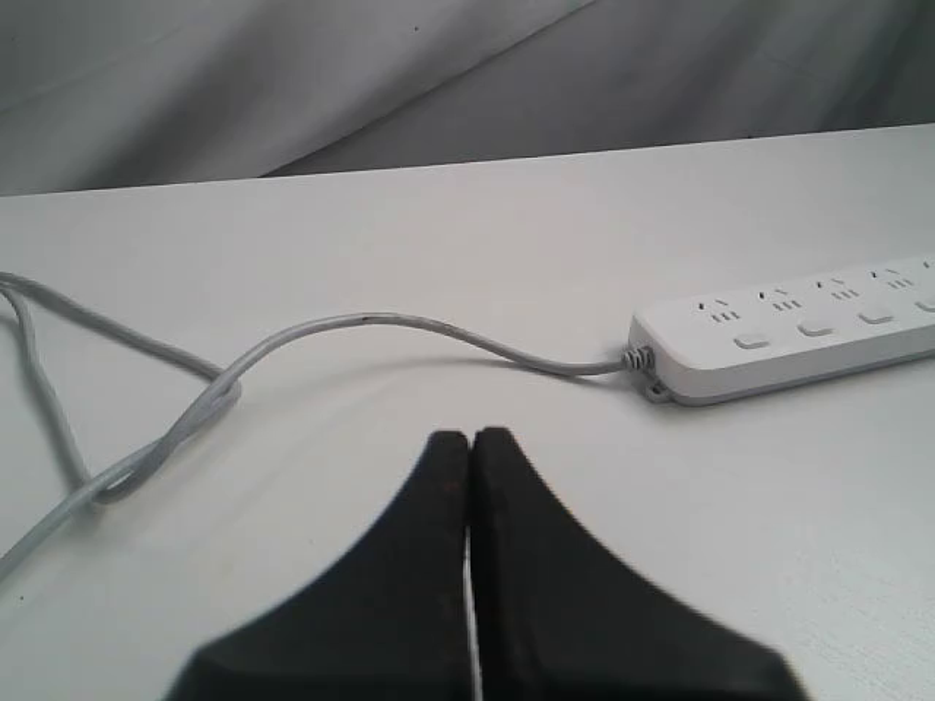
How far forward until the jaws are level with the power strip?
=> That'd be 25.5 centimetres.
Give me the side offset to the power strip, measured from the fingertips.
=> It's 14.3 centimetres to the right.
